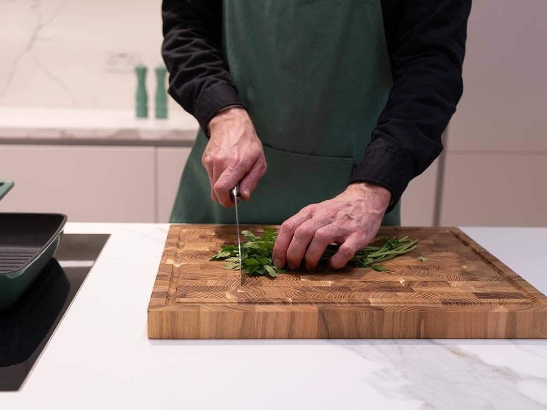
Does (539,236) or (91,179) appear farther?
(91,179)

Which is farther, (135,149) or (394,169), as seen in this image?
(135,149)

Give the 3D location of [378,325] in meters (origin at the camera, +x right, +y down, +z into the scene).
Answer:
(0.13, 0.15, 0.80)

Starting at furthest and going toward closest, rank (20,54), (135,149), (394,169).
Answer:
(20,54), (135,149), (394,169)

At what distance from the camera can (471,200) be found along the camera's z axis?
2.51 meters

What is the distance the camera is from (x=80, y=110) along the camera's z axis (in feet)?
9.13

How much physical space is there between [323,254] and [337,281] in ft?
0.32

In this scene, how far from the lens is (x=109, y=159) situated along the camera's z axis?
232 centimetres

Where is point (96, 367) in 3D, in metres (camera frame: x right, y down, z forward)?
(-0.19, 0.18, 0.70)

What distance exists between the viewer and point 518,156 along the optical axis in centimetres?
249

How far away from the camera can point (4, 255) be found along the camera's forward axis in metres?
0.99

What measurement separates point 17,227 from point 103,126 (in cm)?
133

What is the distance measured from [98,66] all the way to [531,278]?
2.25 meters

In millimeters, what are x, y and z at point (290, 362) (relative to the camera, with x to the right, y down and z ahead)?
(19, 180, 734)

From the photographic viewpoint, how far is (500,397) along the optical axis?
673 mm

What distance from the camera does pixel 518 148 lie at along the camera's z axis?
2480 millimetres

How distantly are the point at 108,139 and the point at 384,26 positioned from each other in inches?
51.5

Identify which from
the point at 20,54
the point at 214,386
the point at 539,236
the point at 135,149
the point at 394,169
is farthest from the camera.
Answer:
the point at 20,54

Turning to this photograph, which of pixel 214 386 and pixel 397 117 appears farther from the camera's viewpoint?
pixel 397 117

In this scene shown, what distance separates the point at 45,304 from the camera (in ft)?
2.84

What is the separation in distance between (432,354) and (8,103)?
99.7 inches

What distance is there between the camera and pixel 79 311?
85 centimetres

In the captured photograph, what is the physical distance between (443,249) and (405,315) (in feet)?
1.03
